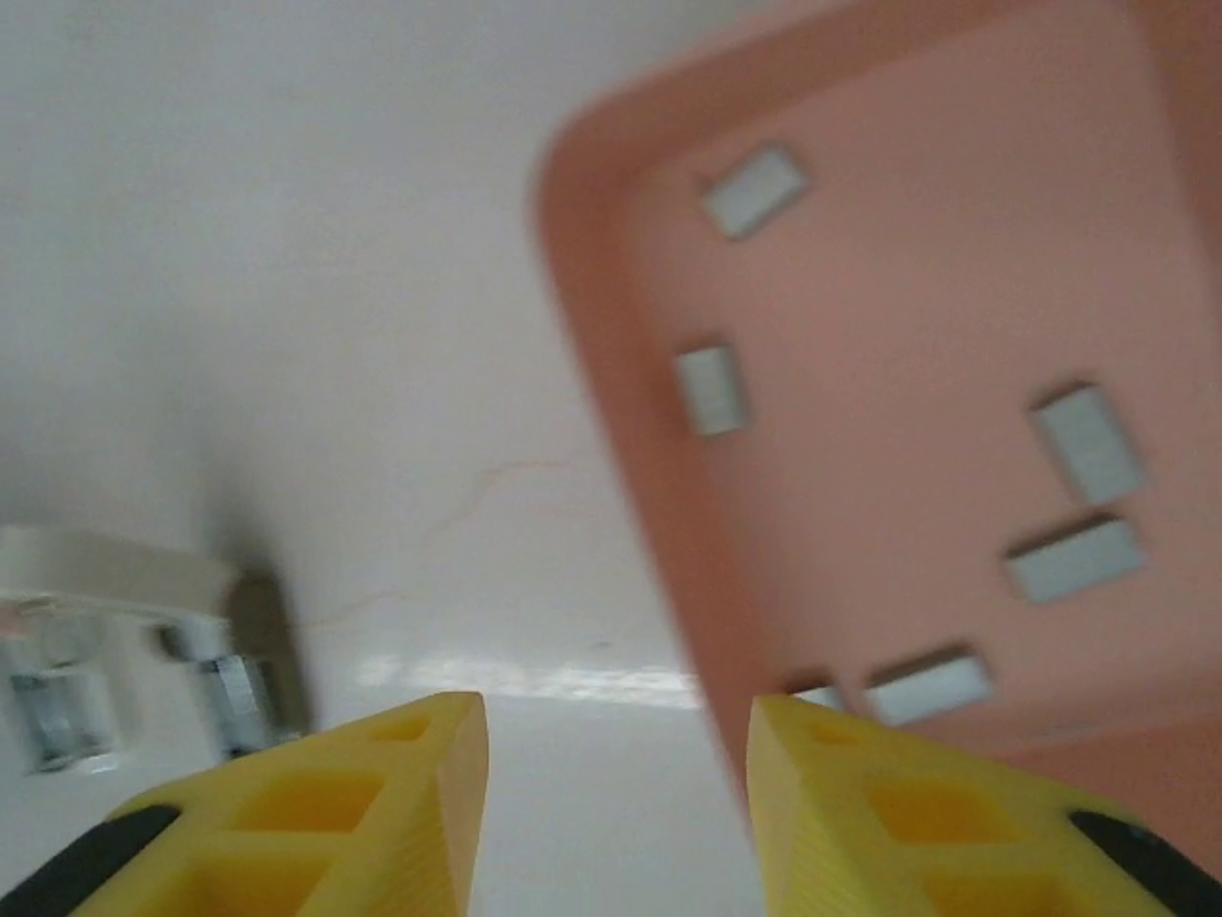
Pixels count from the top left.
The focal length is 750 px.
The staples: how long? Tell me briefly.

Around 2.6 cm, longest side.

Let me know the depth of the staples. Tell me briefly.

Maybe 16.7 cm.

